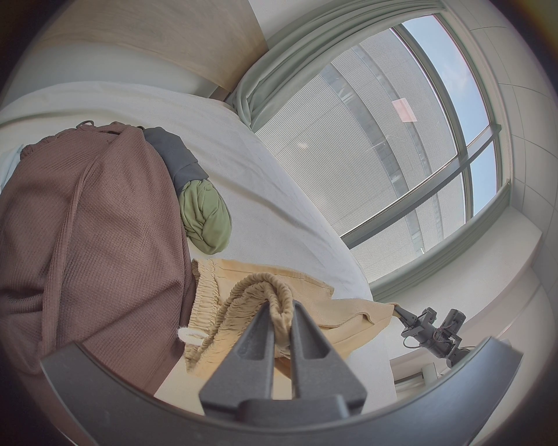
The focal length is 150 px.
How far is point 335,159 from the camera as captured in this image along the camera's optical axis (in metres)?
1.122

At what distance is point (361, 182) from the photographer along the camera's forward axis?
1.194 m

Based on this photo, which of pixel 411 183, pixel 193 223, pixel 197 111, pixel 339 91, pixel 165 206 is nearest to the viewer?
pixel 165 206

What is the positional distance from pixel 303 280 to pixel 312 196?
1024 millimetres

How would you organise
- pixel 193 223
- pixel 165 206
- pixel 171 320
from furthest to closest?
pixel 193 223, pixel 165 206, pixel 171 320

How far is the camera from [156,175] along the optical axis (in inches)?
6.33

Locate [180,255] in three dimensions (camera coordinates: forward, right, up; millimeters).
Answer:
(159, -118, -39)

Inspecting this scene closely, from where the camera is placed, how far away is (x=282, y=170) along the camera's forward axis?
97.5 cm

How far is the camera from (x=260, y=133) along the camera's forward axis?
1.064m

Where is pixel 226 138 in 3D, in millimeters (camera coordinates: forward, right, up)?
(520, -203, 327)

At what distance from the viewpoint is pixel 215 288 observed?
6.74 inches

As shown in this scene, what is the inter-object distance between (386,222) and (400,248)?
446 millimetres

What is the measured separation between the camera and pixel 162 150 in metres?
0.184

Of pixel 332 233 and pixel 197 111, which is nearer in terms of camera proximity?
pixel 197 111

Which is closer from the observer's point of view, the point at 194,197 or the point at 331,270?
the point at 194,197

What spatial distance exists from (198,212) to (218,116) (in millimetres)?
630

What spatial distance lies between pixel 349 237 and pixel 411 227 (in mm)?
685

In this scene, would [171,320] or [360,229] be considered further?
[360,229]

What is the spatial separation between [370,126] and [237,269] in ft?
4.440

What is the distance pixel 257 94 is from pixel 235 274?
104.8 centimetres

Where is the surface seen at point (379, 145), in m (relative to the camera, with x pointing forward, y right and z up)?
(1.014, 0.826, 0.643)

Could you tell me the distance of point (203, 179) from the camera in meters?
0.250

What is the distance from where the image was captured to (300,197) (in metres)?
0.953
